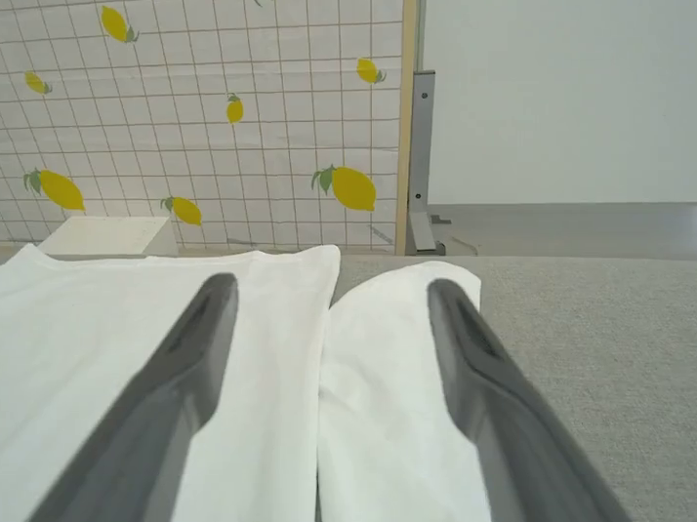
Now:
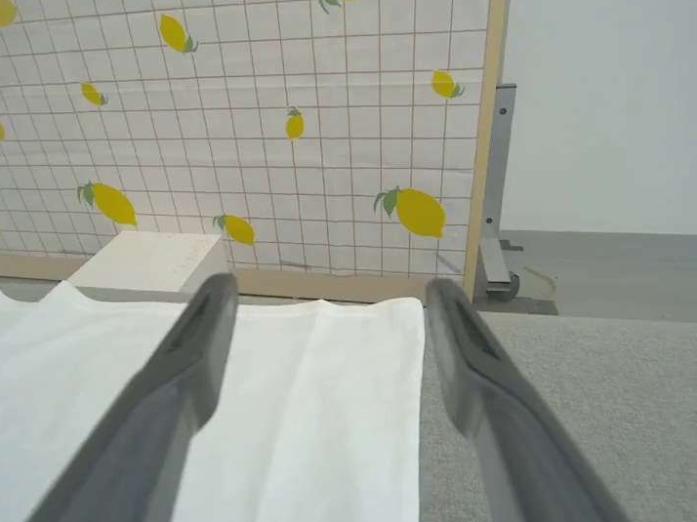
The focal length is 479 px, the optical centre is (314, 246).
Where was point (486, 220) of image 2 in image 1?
[415, 195]
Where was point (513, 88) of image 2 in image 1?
[432, 74]
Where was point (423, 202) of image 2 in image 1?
[355, 179]
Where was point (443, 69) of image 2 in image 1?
[366, 57]
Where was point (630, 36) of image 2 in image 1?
[530, 27]
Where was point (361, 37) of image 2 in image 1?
[292, 28]
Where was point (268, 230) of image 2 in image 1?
[215, 210]
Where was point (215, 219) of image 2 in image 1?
[162, 201]
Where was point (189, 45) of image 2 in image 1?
[131, 35]
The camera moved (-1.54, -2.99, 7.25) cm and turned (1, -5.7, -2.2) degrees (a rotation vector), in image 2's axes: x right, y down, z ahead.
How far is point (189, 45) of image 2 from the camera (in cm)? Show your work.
In image 1: (131, 35)
Lens distortion: small
Without the rotation = (131, 35) rotated by (-1, 5.7, 2.2) degrees = (193, 46)
Parallax in x = 193 - 189 = 4 px, too small to triangulate
Depth ≈ 75.1 cm
